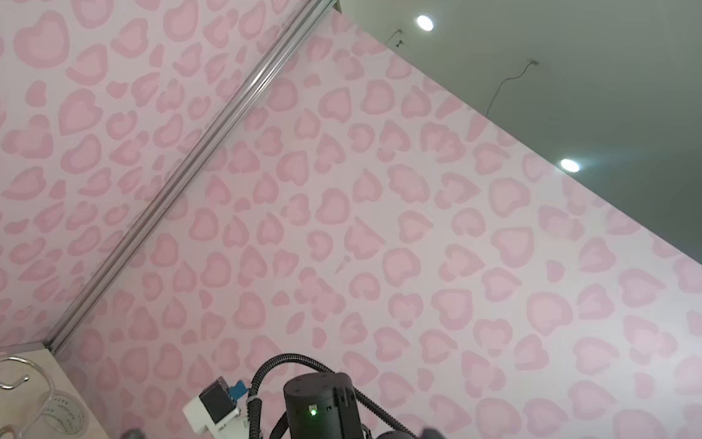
The camera is separated from the point at (602, 78) by 2277mm.
Measured from the camera, the point at (45, 192) is 595mm away.
The straight-line distance between the point at (133, 4) and the point at (45, 192) is 312mm.
From the viewpoint of this photo, the point at (409, 81) is 878mm away.
The point at (409, 81) and the point at (552, 77) sit about 1926mm from each other.
The direct distance between the point at (602, 78) and the point at (220, 269) works out to 2185mm.
